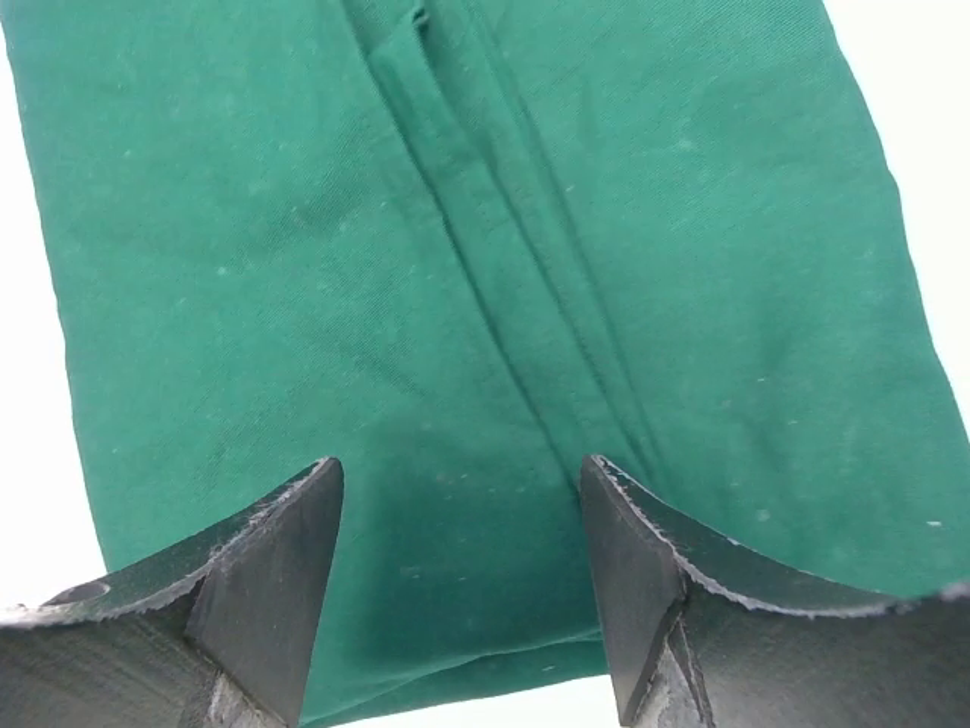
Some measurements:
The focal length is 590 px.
Question: Along the approach direction, how far is the matte green cloth at pixel <452, 246> past the fingertips? Use centimeters.
Answer: 6 cm

